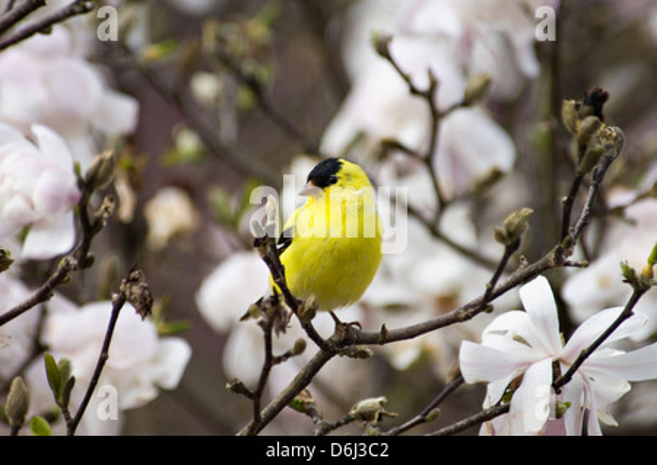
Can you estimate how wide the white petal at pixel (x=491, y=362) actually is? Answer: 17 millimetres
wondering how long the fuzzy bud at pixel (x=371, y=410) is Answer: 23 millimetres
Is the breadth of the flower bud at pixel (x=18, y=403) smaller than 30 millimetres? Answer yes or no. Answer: yes
